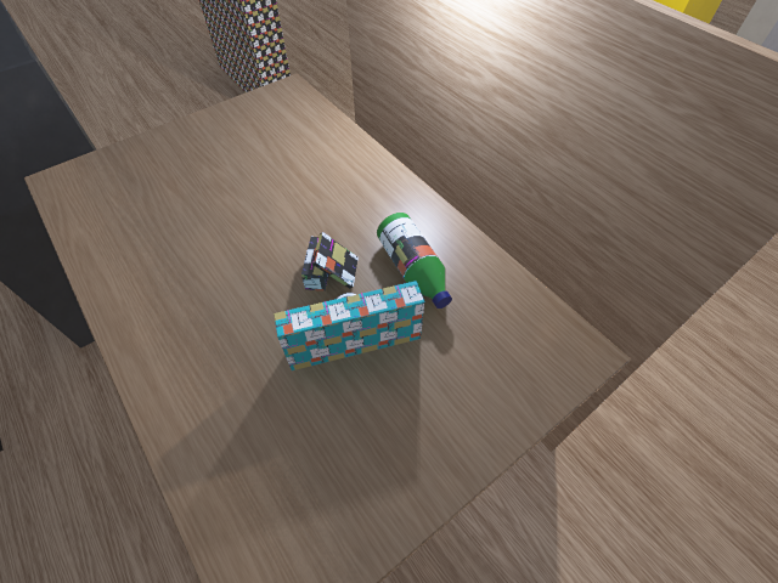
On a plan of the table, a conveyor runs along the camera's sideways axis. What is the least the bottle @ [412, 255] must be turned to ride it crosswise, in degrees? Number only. 26
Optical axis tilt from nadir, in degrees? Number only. 35
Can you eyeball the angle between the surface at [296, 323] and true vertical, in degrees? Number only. 90
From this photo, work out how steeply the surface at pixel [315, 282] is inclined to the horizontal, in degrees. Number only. 90
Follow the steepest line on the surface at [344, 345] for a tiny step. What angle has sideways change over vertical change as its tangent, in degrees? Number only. 0
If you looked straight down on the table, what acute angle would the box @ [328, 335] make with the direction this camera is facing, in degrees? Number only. 75
